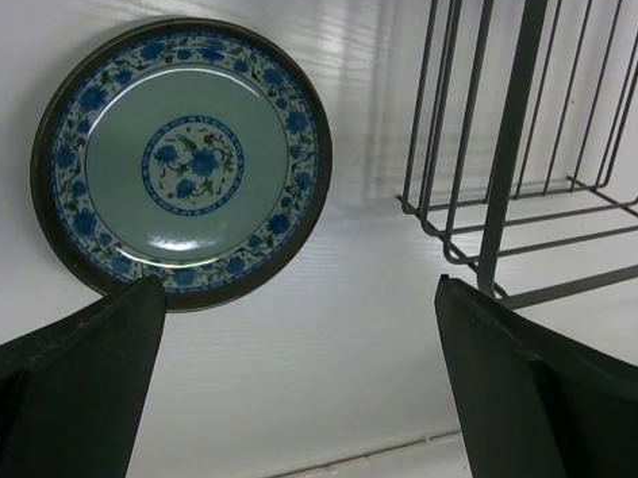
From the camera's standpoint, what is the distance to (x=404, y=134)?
33.6cm

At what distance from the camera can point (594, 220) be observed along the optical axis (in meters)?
0.47

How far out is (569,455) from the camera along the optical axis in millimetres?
75

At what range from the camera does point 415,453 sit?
47.0 centimetres

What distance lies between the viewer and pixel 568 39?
0.37 metres

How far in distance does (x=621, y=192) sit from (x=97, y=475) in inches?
19.45

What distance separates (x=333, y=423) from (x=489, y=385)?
322 mm

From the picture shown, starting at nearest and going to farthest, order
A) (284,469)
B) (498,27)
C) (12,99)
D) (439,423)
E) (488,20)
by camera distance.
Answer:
1. (12,99)
2. (488,20)
3. (498,27)
4. (284,469)
5. (439,423)

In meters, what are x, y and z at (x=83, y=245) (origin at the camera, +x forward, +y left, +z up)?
(0.257, 0.114, -0.003)

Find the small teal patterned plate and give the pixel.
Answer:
(181, 160)

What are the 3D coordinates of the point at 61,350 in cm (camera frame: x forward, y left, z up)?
(9.4, 4.5, -2.0)

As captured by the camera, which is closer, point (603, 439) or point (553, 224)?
point (603, 439)

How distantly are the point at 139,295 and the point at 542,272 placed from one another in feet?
1.34

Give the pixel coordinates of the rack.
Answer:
(519, 112)

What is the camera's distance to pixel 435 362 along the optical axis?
0.44 metres

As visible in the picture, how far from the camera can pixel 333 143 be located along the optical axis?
31.3 cm

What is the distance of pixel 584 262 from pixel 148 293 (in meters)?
0.46

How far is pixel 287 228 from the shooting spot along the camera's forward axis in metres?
0.31

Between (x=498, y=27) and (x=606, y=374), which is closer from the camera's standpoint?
(x=606, y=374)
